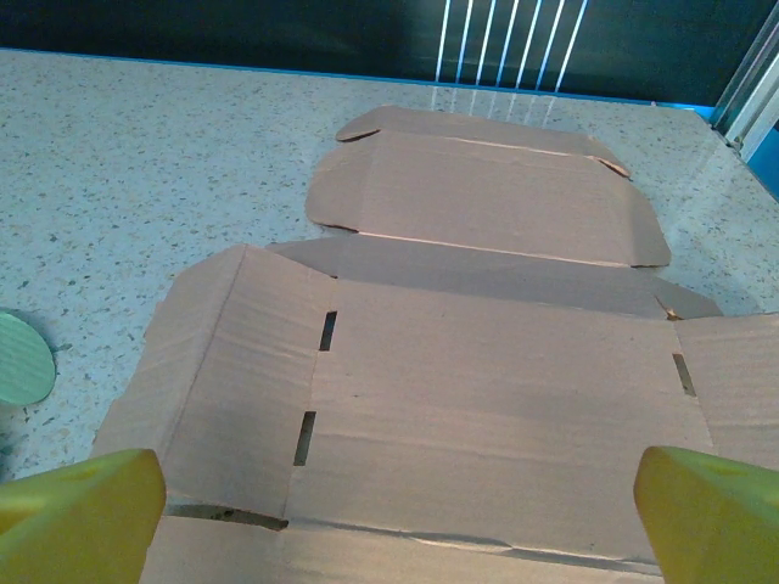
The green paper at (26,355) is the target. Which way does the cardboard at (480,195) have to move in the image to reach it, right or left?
left

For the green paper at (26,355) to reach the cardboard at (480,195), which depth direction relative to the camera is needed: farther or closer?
farther

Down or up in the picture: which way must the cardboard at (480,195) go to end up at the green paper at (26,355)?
down

